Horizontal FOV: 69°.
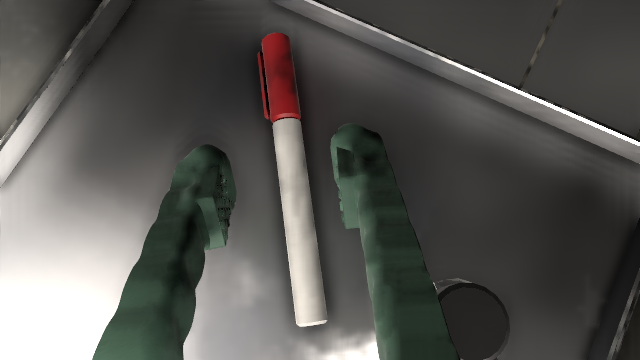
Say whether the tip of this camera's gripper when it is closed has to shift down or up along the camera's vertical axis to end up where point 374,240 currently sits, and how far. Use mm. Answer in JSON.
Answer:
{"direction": "down", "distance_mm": 18}

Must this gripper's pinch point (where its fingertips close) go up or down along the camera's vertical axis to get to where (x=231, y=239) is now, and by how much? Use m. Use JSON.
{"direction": "down", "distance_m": 0.031}

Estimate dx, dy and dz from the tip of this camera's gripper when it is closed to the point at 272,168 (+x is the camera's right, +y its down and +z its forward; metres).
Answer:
(-0.008, -0.001, 0.041)

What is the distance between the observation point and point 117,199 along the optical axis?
8.39 inches

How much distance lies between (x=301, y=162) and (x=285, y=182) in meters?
0.012

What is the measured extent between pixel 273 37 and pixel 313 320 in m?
0.128

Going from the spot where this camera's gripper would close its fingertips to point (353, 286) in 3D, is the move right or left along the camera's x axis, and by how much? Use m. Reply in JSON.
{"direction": "right", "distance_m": 0.028}

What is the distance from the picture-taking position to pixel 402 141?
214 mm

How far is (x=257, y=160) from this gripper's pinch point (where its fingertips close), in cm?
4.5

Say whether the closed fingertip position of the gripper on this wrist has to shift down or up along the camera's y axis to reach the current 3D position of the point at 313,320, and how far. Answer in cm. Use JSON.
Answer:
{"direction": "down", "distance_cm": 6.0}

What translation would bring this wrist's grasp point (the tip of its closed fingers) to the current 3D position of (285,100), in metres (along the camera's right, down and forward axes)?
(-0.002, -0.031, 0.035)

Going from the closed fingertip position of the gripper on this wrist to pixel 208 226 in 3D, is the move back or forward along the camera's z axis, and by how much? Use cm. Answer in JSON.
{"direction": "back", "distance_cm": 3.3}

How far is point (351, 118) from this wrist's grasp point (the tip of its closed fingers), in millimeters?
59

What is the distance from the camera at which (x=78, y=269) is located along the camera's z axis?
205mm

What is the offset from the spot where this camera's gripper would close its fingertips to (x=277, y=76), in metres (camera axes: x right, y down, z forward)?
(-0.005, -0.043, 0.038)

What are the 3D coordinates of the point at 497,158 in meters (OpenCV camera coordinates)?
(0.081, -0.010, 0.210)

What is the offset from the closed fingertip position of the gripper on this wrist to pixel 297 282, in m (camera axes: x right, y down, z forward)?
(0.005, 0.046, 0.015)

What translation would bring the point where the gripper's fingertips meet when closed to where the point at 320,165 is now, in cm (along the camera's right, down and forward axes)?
(1.4, -0.2, 4.0)

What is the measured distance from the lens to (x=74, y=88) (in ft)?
0.751
